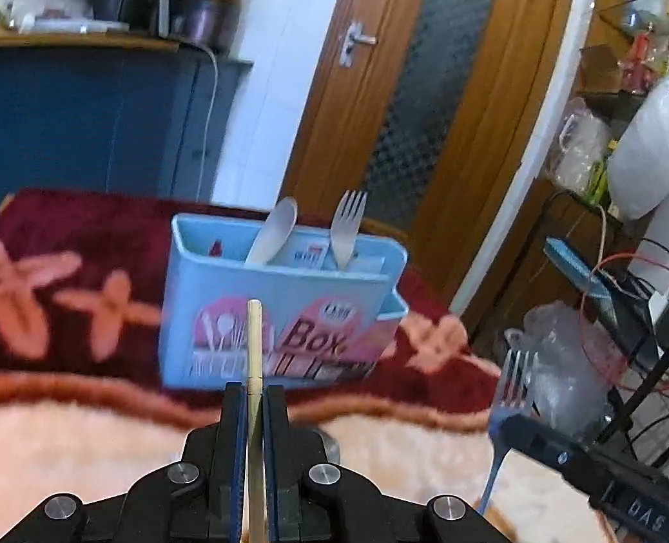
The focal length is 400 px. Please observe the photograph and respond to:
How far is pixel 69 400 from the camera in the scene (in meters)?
0.20

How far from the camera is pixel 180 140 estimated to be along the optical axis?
1.19 meters

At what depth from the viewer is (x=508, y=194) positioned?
1.50 metres

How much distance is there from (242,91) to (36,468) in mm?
1588

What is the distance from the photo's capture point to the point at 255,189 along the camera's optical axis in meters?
1.66

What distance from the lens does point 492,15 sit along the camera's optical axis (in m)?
1.20

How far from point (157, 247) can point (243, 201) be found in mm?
1336

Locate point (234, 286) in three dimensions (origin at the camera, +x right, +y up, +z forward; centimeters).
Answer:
(-5.9, -0.9, 23.2)

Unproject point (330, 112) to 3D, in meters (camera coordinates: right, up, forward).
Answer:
(0.004, 0.588, 1.398)

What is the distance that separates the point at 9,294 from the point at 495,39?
5.293ft

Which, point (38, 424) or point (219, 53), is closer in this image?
point (38, 424)

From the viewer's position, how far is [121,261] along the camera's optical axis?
0.35 m

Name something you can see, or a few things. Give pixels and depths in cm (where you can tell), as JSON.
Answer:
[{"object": "fork", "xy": [348, 227], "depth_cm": 32.0}, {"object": "light blue utensil box", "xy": [280, 320], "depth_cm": 26.0}, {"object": "wooden chopstick", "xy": [256, 353]}, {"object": "wooden door", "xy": [428, 75], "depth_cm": 133.3}, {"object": "spoon", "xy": [275, 230], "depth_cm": 27.6}]

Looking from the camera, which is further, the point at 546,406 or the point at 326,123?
the point at 326,123

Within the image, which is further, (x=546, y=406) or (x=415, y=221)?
(x=415, y=221)

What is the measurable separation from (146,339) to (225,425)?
226mm

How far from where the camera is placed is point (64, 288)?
11.33 inches

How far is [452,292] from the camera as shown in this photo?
1.71 m
